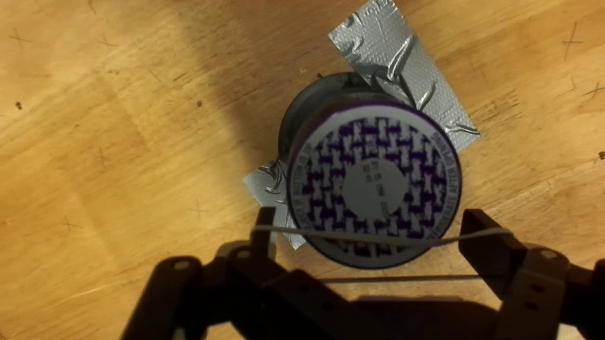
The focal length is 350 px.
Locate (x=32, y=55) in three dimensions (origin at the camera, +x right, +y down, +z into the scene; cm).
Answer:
(-20.1, -8.6, 25.8)

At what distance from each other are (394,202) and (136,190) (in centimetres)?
22.6

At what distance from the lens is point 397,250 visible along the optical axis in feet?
0.431

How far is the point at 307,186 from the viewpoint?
0.122 m

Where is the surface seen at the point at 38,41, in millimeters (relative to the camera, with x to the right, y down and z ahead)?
(-195, -96, 255)

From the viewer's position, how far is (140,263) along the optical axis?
29.3cm

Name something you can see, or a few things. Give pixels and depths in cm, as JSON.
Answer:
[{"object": "pale elastic", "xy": [358, 237], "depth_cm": 12.7}]

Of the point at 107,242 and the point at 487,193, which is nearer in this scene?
the point at 487,193

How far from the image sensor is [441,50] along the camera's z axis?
24.1 cm

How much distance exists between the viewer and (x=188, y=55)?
0.252 metres

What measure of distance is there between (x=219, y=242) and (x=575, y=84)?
11.30 inches

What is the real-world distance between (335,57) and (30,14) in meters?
0.223

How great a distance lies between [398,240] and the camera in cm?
12.7

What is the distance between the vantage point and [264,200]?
0.273 meters

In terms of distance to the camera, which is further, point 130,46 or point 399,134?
point 130,46

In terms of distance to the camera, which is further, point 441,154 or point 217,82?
point 217,82

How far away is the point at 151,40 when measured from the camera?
0.823 feet

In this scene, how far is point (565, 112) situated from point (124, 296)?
0.376 metres
